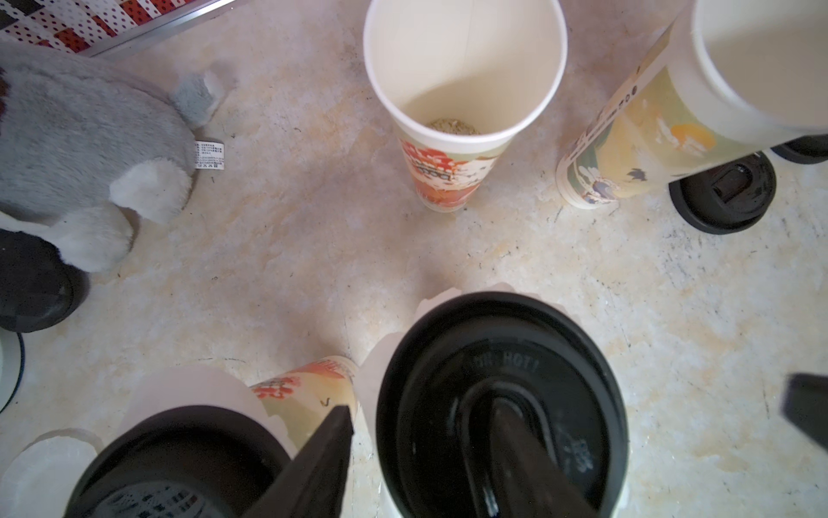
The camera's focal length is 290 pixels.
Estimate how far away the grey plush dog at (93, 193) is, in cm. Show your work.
Actual size ≈ 16.9 cm
Edges: (82, 269), (112, 67)
Size in pixels = √((112 - 82)² + (269 - 67)²) = 204 px
Distance = focal length · actual size / size in pixels = 290 · 16.9 / 204 = 24.0 cm
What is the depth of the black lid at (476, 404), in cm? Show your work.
Actual size ≈ 8.1 cm
Edges: (378, 405), (622, 403)
Size in pixels = √((622 - 378)² + (405 - 403)²) = 244 px
Distance = focal length · actual size / size in pixels = 290 · 8.1 / 244 = 9.6 cm
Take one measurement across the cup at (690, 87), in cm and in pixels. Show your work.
Actual size ≈ 7.1 cm
Edges: (669, 25), (716, 165)
Size in pixels = √((716 - 669)² + (165 - 25)²) = 148 px
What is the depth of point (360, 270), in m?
0.289
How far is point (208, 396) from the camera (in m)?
0.117
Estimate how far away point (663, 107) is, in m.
0.151
